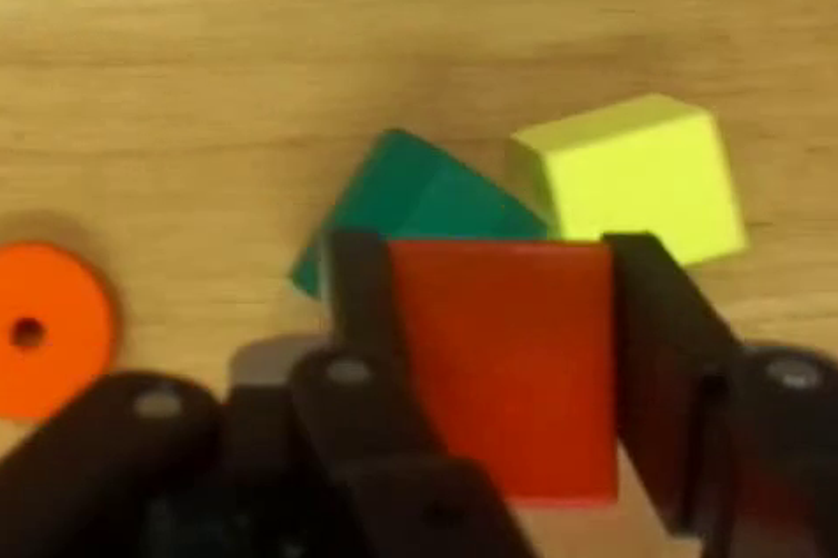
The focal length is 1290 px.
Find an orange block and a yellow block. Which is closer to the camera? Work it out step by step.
Orange block: pixel (505, 301), depth: about 16.0 cm
Yellow block: pixel (614, 168), depth: about 25.3 cm
Compare the depths: 16.0 < 25.3
Answer: orange block
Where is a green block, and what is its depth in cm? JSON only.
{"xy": [419, 195], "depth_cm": 24.1}
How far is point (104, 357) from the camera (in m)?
0.270
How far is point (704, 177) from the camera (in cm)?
25.3
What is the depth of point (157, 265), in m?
0.280
